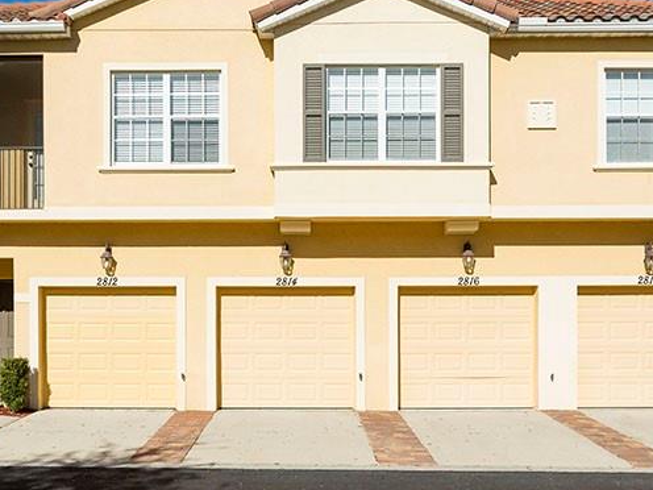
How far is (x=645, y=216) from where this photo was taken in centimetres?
1291

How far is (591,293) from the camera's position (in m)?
13.4

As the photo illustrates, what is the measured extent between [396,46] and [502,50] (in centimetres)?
188

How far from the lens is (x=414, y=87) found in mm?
12712

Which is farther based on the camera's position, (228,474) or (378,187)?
(378,187)

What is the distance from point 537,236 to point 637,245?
5.64 feet

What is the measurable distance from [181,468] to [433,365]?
17.1ft

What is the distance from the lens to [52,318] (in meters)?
13.5

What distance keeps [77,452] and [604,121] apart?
9714mm

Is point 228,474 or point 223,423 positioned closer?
point 228,474

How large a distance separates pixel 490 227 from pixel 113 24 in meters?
7.27

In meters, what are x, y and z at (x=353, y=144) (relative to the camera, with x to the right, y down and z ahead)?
(0.45, -1.66, 12.73)

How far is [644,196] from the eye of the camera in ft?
42.4

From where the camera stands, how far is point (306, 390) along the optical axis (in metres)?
13.4

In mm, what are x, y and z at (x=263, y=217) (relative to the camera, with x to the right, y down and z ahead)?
(-1032, -450, 12821)

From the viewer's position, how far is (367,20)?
12.6 meters

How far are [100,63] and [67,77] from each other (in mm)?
606

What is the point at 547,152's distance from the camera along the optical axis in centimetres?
1303

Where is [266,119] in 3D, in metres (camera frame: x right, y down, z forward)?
(-1.00, -2.11, 12.95)

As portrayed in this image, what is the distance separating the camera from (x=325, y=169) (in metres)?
12.5
